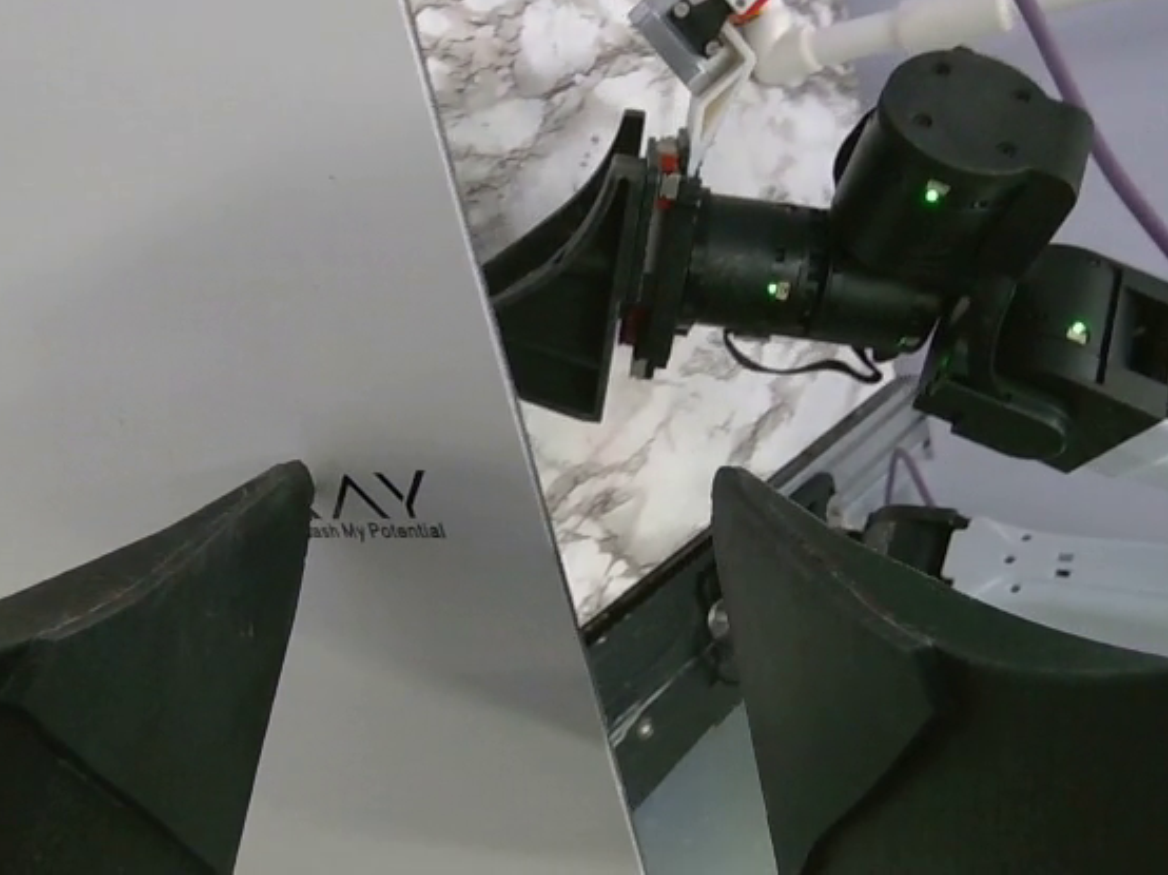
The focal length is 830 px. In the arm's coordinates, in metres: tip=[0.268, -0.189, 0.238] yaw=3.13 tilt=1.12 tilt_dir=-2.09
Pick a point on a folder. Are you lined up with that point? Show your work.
Folder: at (119, 180)
Going straight down, the gripper lands at: (509, 483)
Gap right in the image ≈ -0.053 m
Gap up in the image ≈ 0.053 m
Image right, in the arm's axes = (cos(yaw), sin(yaw)) = (cos(3.13), sin(3.13)) = (-1.000, 0.012)
Image up, in the arm's axes = (-sin(yaw), cos(yaw)) = (-0.012, -1.000)
Move = gap right · image right + gap up · image up = -0.053 · (-1.000, 0.012) + 0.053 · (-0.012, -1.000) = (0.052, -0.054) m
Target = tip + move = (0.268, -0.189) + (0.052, -0.054) = (0.320, -0.243) m
Length of the move = √(0.052² + (-0.054)²) = 0.075 m
Lined up (within 0.02 m)? 0.075 ≥ 0.02, so no
